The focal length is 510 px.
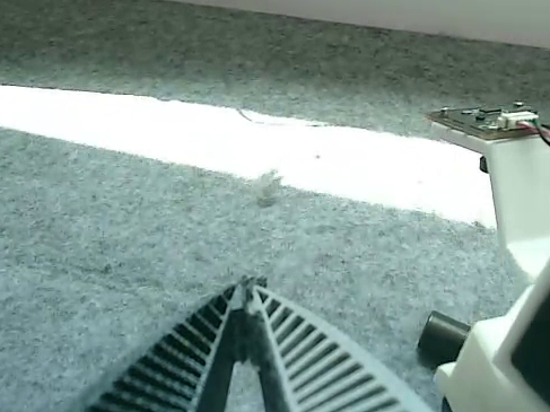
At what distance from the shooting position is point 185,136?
1.083ft

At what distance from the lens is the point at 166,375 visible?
0.09 m

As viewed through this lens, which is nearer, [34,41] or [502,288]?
[502,288]

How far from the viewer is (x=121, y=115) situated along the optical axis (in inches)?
13.51

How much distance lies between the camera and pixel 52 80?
370 mm

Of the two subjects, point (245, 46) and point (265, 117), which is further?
point (245, 46)

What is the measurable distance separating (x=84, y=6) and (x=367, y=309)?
0.37 meters

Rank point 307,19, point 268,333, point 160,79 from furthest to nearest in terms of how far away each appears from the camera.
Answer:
point 307,19, point 160,79, point 268,333

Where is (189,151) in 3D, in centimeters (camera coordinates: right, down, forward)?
(-5.4, -3.4, 31.9)

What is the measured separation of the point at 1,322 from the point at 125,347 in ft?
0.20

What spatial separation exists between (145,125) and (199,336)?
9.95 inches

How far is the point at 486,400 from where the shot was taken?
0.429 feet

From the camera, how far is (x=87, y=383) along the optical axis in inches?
8.44

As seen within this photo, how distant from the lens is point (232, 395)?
211 millimetres

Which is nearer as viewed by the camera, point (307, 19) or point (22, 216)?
point (22, 216)

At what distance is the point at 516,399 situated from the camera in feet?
0.39

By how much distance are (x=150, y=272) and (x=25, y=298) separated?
59 mm

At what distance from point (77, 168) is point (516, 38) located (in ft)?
1.17

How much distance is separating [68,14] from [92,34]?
45mm

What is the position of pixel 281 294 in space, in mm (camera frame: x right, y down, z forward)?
(3, 43, 246)

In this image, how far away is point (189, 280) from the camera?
25.1cm

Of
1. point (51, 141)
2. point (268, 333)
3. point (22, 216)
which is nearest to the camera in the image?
point (268, 333)

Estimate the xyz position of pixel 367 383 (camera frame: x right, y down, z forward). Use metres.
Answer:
(0.016, 0.031, 0.088)
